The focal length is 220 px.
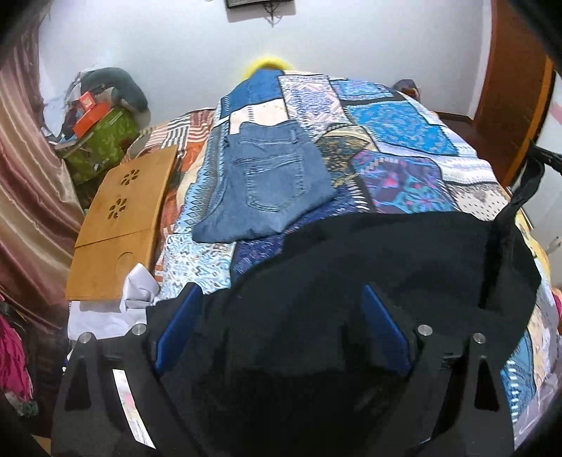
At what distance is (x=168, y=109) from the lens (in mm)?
1222

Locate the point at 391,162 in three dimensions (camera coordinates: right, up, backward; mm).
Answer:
(181, 107, -314)

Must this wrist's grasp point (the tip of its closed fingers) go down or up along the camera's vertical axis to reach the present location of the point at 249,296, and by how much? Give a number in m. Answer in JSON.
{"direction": "down", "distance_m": 0.029}

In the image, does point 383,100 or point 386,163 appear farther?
point 383,100

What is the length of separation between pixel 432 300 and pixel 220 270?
268mm

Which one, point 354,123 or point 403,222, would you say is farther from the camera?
point 354,123

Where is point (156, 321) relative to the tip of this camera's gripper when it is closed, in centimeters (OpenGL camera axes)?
(-5.0, -0.3, 6.1)

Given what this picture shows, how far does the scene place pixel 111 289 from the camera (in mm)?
343

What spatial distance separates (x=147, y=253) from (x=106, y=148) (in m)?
1.081

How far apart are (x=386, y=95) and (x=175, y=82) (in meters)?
1.308

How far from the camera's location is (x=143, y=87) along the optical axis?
3.354 ft

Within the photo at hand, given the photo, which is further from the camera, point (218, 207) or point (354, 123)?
point (354, 123)

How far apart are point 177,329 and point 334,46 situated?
63.97 inches

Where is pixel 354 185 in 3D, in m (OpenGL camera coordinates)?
(0.107, 0.061, -0.301)

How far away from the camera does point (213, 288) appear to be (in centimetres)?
28.3

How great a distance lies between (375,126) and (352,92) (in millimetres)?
237

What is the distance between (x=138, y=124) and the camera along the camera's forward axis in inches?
48.74

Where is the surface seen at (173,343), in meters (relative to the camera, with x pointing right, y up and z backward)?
(-0.042, -0.045, -0.067)

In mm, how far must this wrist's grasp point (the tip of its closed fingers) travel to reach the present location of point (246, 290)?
76

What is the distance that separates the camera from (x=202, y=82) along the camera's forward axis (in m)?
1.138

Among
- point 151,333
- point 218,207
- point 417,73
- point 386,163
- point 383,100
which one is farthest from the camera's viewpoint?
point 417,73

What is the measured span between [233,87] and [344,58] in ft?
2.645

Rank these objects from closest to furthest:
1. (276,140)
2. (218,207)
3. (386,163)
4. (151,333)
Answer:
(151,333), (386,163), (218,207), (276,140)

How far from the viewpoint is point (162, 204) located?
491mm

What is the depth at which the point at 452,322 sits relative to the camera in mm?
130

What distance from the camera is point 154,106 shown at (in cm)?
116.7

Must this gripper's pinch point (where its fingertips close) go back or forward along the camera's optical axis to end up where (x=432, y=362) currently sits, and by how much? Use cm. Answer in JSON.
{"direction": "back", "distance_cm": 8.2}
